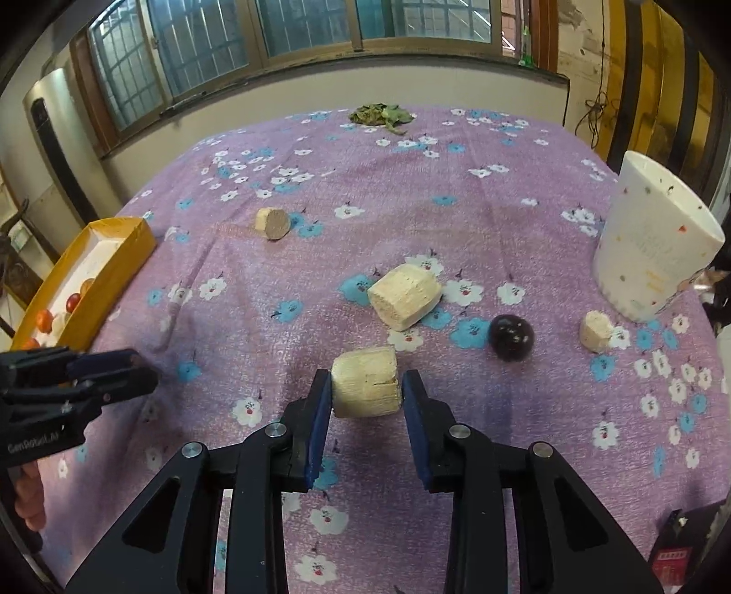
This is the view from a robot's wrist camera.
Depth-wise, which is further back, the pale chunk located at (365,389) or the point at (440,219)?
A: the point at (440,219)
B: the pale chunk located at (365,389)
=> A
Along the viewing direction, how far away is the point at (190,421)?
A: 3cm
B: 14cm
C: 7cm
=> B
Please report the distance between the lens and the point at (319,419).
A: 19cm
B: 9cm
=> B
In terms of depth, which comes first from the camera: the point at (230,320) or the point at (204,225)?
A: the point at (230,320)
B: the point at (204,225)
=> A
